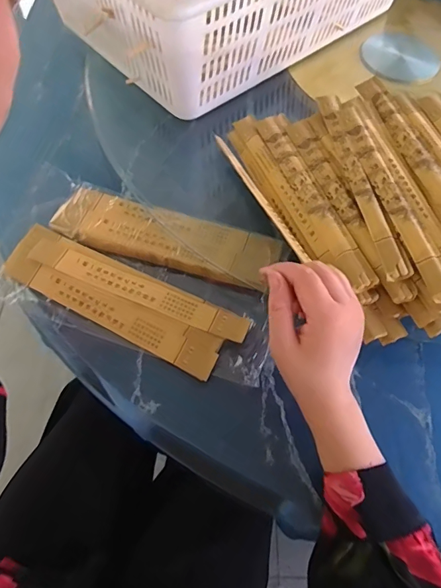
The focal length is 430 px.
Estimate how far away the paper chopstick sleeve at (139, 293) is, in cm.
48.7
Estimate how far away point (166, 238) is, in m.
0.505
